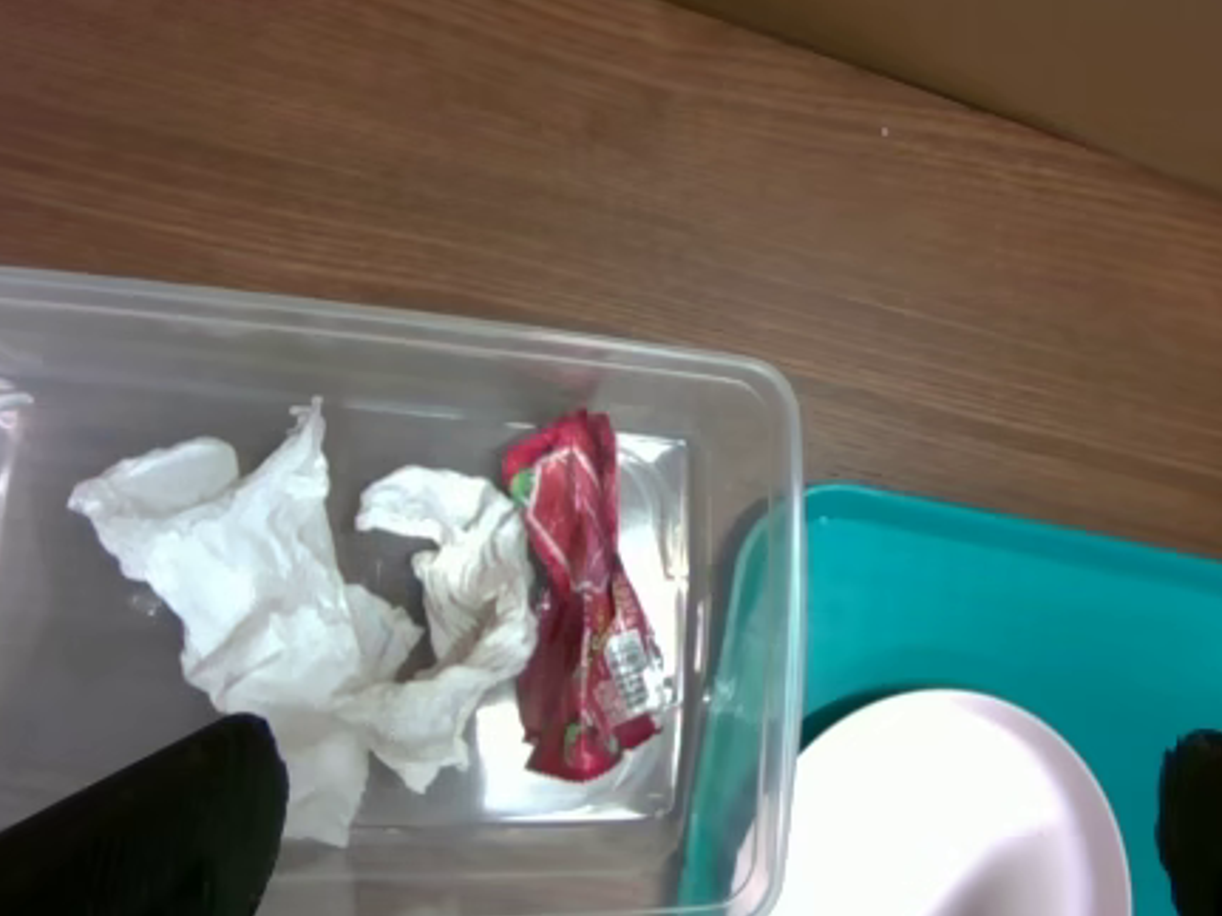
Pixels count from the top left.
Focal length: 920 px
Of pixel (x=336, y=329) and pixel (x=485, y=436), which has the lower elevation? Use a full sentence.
Of pixel (x=336, y=329) and pixel (x=485, y=436), pixel (x=485, y=436) is lower.
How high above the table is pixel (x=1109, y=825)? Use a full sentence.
Measured up from the table, pixel (x=1109, y=825) is at 2.1cm.
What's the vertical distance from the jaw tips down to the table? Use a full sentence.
To bring its tips level with the table, the hand must descend 30.2cm.
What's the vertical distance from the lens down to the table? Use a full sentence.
The camera is 39.8cm above the table.
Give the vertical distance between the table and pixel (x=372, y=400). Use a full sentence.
Relative to the table, the height of pixel (x=372, y=400) is 1.8cm.
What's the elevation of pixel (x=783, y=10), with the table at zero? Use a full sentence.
Relative to the table, the height of pixel (x=783, y=10) is 1.9cm.
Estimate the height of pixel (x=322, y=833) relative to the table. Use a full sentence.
Pixel (x=322, y=833) is 3.2cm above the table.
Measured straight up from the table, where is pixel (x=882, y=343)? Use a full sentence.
Pixel (x=882, y=343) is 0.0cm above the table.
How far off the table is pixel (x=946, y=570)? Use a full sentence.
Relative to the table, the height of pixel (x=946, y=570) is 0.0cm.
